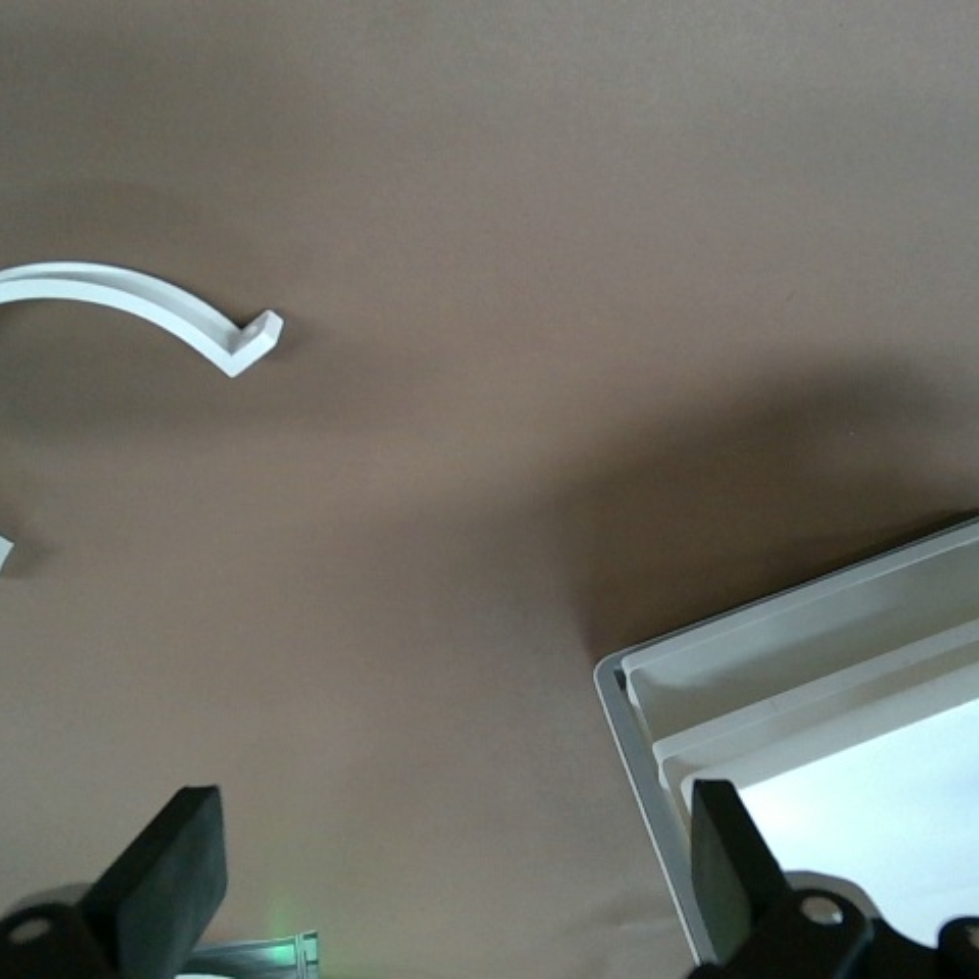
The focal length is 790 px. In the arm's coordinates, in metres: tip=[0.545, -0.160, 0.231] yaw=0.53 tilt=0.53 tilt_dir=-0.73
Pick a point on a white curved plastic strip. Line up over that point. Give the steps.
White curved plastic strip: pixel (176, 311)
Spot straight below the gripper: (392, 349)
Offset right in the image ≈ -0.084 m
Offset up in the image ≈ 0.033 m
Image right, in the arm's axes = (cos(yaw), sin(yaw)) = (cos(0.53), sin(0.53)) = (0.863, 0.506)
Image up, in the arm's axes = (-sin(yaw), cos(yaw)) = (-0.506, 0.863)
Move = offset right × image right + offset up × image up = -0.084 × (0.863, 0.506) + 0.033 × (-0.506, 0.863) = (-0.089, -0.014) m
New position = tip + move = (0.545, -0.160) + (-0.089, -0.014) = (0.456, -0.174) m
Length of the move = √((-0.089)² + (-0.014)²) = 0.090 m
Already lined up (within 0.02 m)? 0.090 ≥ 0.02, so no
